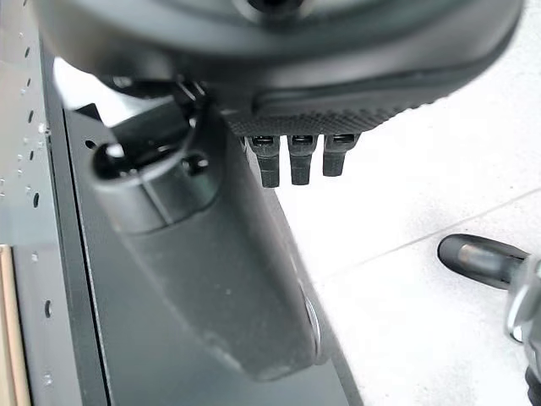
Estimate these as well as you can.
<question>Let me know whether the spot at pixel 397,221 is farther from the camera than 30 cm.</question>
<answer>Yes</answer>
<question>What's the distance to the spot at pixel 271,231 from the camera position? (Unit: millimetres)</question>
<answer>Its depth is about 74 mm.</answer>
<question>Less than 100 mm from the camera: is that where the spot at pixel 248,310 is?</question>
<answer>Yes</answer>
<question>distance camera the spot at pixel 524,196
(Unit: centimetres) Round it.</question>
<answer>Somewhere near 39 cm.</answer>
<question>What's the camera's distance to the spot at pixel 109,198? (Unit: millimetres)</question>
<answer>The depth is 49 mm.</answer>
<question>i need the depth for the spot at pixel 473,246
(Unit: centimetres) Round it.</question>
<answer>Around 41 cm.</answer>
